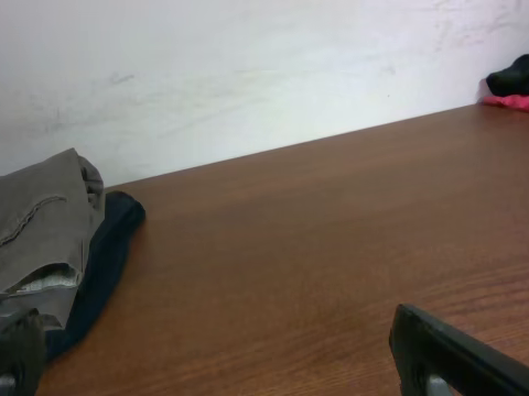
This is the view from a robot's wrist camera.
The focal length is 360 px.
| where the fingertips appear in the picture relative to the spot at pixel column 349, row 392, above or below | above |
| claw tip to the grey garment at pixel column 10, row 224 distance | 34.6 centimetres |
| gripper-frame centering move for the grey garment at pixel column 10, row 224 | left 21.6 centimetres, then down 11.3 centimetres |
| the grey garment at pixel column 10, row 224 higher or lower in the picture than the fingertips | higher |
